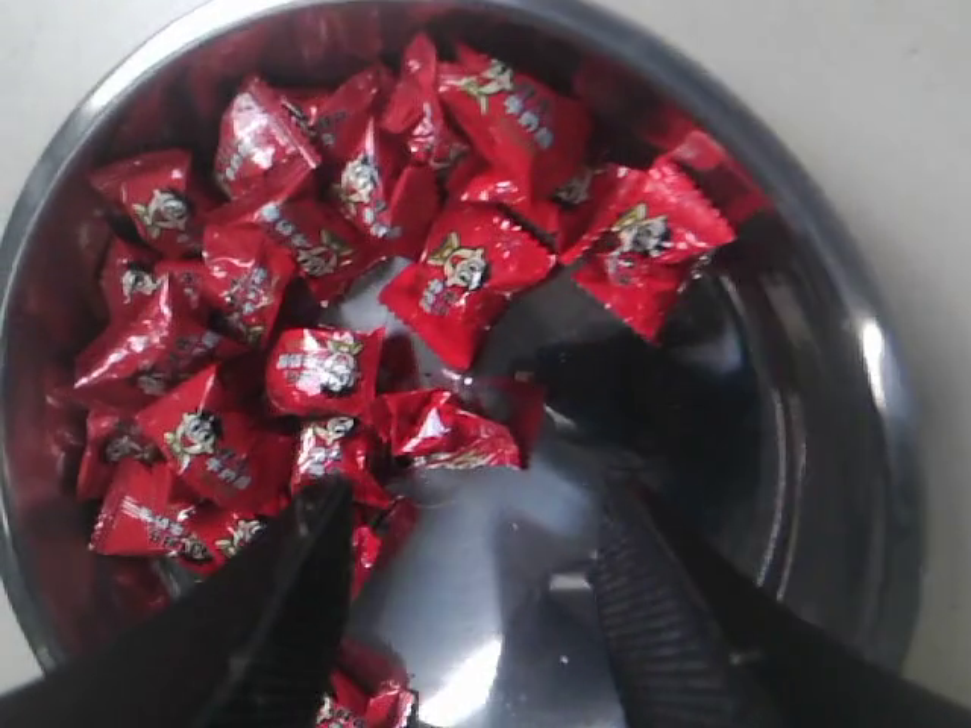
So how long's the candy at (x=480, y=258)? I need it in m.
0.039
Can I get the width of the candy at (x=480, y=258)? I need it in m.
0.026
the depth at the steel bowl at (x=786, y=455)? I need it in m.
0.181
